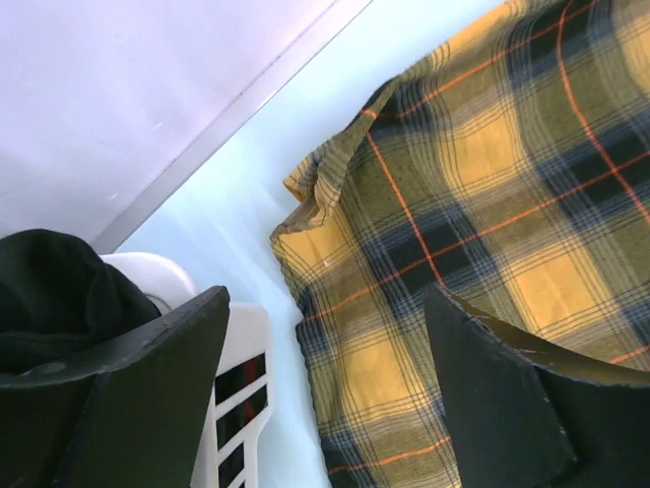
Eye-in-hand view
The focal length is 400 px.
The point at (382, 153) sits 0.239 m from the camera.
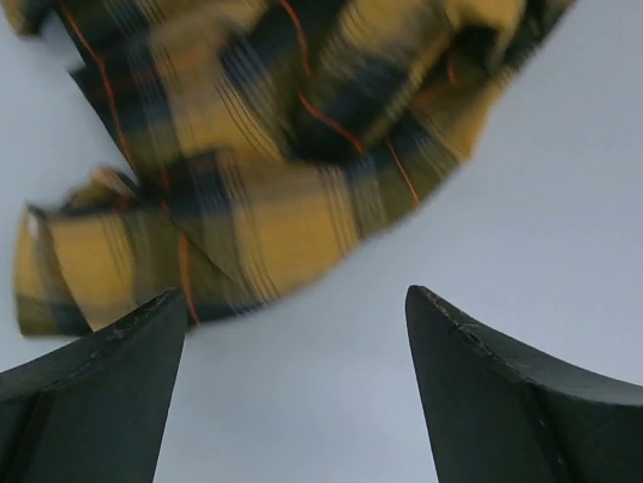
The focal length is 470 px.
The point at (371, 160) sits 0.249 m from the camera.
